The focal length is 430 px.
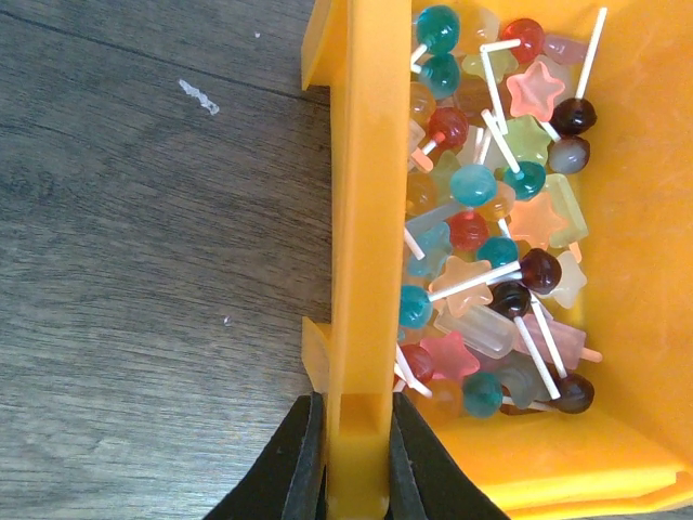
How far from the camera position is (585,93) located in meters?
0.159

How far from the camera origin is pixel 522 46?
149 millimetres

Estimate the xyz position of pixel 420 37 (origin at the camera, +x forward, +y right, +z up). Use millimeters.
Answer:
(135, 22, 72)

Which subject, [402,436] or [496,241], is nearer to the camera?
[402,436]

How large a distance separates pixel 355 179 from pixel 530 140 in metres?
0.111

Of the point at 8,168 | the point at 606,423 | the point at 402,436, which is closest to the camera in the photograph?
the point at 402,436

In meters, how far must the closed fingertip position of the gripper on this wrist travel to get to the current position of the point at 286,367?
0.052

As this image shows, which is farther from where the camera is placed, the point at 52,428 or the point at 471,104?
the point at 471,104

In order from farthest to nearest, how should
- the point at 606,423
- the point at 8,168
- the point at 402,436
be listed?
the point at 606,423 > the point at 8,168 > the point at 402,436

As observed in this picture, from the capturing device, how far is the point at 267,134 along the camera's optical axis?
0.464 ft

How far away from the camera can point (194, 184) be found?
5.35 inches

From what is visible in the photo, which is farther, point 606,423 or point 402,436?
point 606,423

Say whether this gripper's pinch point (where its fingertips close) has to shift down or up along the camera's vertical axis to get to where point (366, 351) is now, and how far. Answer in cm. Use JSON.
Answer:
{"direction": "up", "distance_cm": 2.1}

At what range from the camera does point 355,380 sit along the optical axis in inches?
2.72

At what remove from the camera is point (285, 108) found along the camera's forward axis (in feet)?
0.469

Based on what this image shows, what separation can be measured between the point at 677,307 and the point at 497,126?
0.082 meters

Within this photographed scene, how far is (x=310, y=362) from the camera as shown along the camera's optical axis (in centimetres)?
13.5

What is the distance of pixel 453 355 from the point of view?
0.479ft

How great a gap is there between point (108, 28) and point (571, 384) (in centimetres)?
19.3

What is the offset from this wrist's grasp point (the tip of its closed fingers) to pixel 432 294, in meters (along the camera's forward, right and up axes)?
(0.048, 0.027, 0.024)

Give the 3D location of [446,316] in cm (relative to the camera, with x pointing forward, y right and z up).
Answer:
(14.5, 3.3, -1.8)

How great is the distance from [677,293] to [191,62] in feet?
0.562

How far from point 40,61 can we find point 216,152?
0.056 metres

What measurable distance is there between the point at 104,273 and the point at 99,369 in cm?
3.0

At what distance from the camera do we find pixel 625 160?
14.8cm

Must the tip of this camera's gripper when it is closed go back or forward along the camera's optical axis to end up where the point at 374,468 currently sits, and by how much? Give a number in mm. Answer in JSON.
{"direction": "back", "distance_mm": 26}

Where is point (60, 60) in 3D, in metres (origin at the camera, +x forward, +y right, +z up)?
(0.127, -0.088, 0.061)
